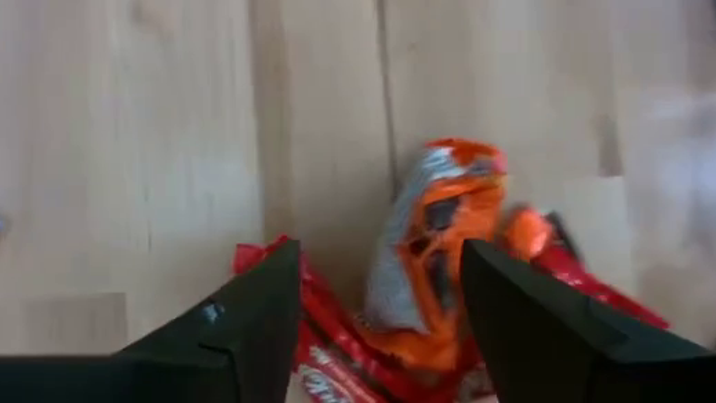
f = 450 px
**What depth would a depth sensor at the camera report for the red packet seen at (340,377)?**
Roughly 12.9 cm.

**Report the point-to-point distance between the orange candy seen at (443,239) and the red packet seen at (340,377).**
Roughly 4.9 cm.

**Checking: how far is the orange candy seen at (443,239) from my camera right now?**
Roughly 13.0 cm.

